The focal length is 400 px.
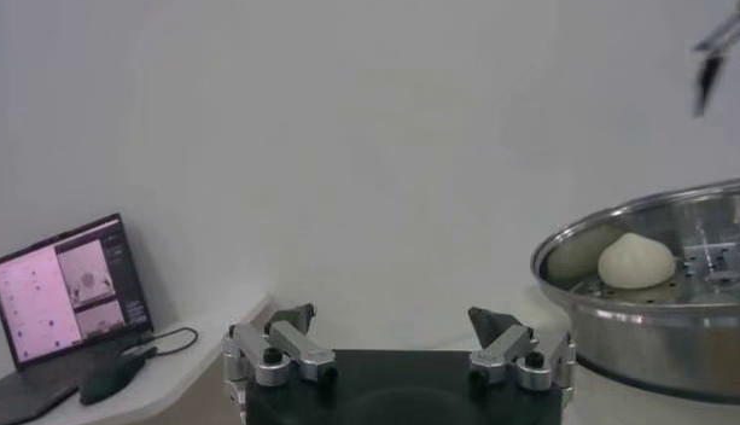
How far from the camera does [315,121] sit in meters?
0.75

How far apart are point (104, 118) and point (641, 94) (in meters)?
1.01

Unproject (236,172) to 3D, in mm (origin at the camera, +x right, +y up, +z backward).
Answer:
(-265, 80, -791)

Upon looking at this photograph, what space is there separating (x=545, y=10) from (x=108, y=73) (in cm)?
83.5

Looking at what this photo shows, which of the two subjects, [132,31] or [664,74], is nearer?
[664,74]

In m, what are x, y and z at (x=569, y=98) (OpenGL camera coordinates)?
(0.335, 0.191, -0.658)

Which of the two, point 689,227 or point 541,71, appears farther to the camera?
point 541,71

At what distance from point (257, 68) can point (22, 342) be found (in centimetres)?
80.2

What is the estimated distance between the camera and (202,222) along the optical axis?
82.0 centimetres

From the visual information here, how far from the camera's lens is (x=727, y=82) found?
0.61 metres

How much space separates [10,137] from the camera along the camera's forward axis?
87.0cm

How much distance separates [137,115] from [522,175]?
0.76m

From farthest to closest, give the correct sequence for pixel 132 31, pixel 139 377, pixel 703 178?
pixel 132 31, pixel 703 178, pixel 139 377

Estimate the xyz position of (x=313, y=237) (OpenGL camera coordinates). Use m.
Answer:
(-0.111, -0.049, -0.783)

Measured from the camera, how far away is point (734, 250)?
0.42 m

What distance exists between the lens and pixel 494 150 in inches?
27.45

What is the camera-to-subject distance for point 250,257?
32.02 inches

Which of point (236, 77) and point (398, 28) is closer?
point (398, 28)

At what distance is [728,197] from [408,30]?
1.699 feet

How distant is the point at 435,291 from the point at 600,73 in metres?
0.47

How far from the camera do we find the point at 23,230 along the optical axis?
0.90m

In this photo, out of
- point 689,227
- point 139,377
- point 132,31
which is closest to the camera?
point 689,227

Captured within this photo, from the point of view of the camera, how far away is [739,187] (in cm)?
41.5
